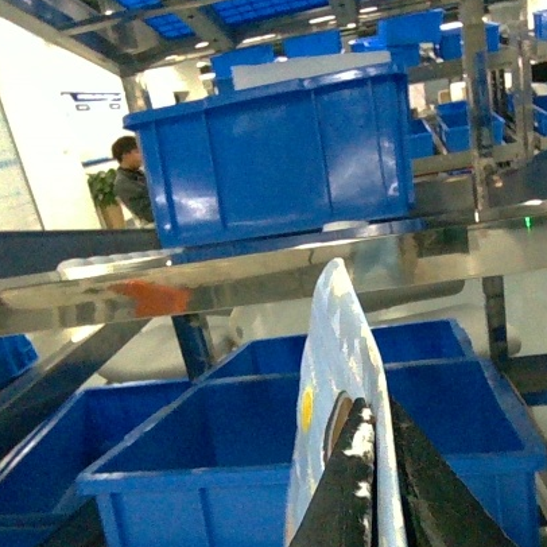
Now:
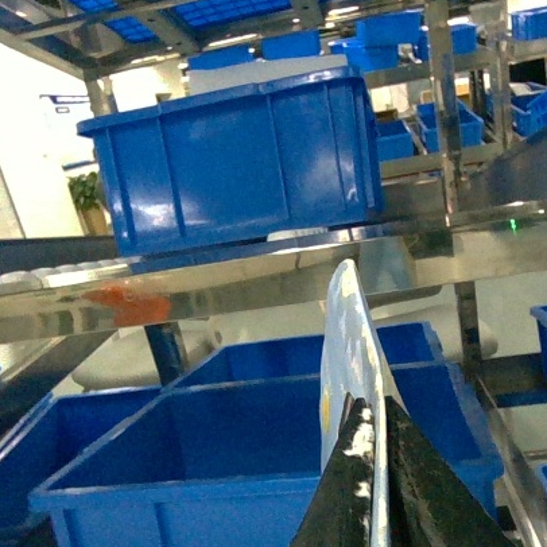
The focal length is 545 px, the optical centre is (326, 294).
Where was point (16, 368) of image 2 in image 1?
[57, 356]
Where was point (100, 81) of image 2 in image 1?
[136, 77]
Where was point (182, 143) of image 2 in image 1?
[226, 137]
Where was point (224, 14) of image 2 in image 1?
[260, 11]
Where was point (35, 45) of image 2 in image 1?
[77, 41]
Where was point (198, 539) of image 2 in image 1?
[242, 524]
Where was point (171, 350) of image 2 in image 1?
[200, 344]
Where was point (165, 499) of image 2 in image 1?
[208, 484]
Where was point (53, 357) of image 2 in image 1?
[91, 346]
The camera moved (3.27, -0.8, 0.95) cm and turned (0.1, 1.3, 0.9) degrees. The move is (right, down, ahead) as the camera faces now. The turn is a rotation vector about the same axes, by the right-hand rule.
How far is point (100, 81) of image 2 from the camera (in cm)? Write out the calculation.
Same point in image 1: (136, 77)
Lens distortion: small
Corrected for the turn = (136, 77) rotated by (-0.1, -1.3, -0.9) degrees = (119, 79)
Disparity in x = 119 - 100 = 19 px
Pixels from centre = 119 - 326 = -207 px
Depth = (focal length · move right - pixels from centre · move ahead) / disparity = (545 · 3.27 - (-207) · 0.95) / 19 = (1782.15 - (-196.65)) / 19 = 1978.8 / 19 = 104.1 cm
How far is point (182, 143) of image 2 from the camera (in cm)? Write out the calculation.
Same point in image 1: (226, 137)
Lens distortion: small
Corrected for the turn = (226, 137) rotated by (-0.1, -1.3, -0.9) degrees = (211, 139)
Disparity in x = 211 - 182 = 29 px
Pixels from centre = 211 - 326 = -115 px
Depth = (focal length · move right - pixels from centre · move ahead) / disparity = (545 · 3.27 - (-115) · 0.95) / 29 = (1782.15 - (-109.25)) / 29 = 1891.4 / 29 = 65.2 cm
